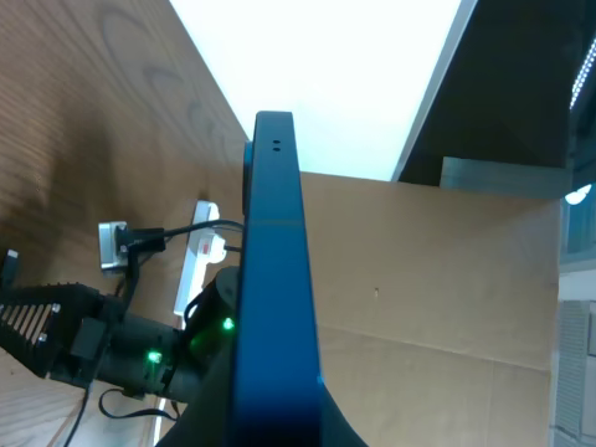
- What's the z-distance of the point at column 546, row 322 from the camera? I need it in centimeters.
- 97.6 cm
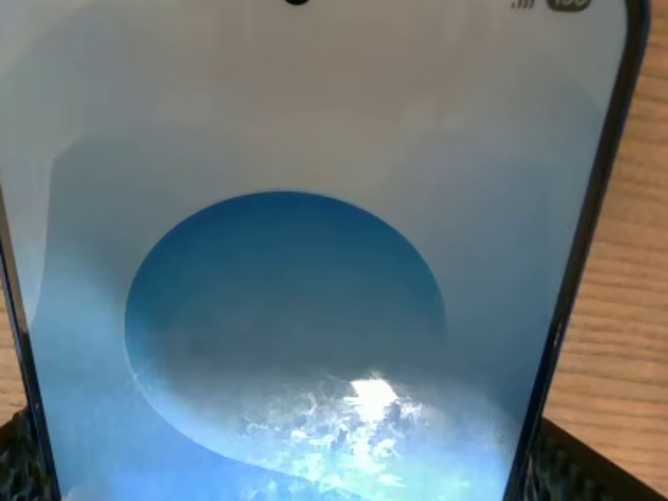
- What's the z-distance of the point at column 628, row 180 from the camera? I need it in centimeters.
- 12.4 cm
